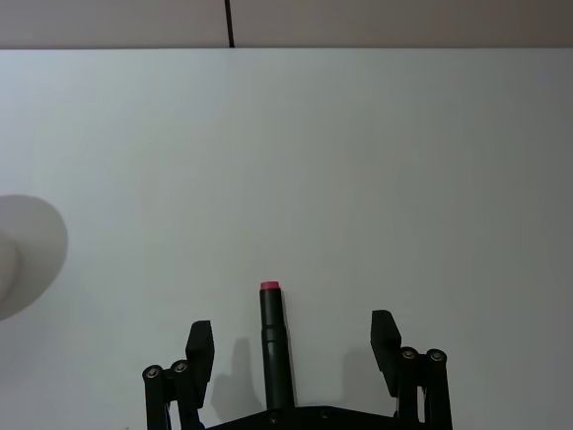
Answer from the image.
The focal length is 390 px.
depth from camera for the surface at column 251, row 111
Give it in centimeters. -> 33.6cm
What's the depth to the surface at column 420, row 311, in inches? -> 10.6in
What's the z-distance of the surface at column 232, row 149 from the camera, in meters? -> 0.318m
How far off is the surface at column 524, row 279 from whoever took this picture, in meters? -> 0.282m
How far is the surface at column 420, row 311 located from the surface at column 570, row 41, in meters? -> 0.303m
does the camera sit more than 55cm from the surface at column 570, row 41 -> nope
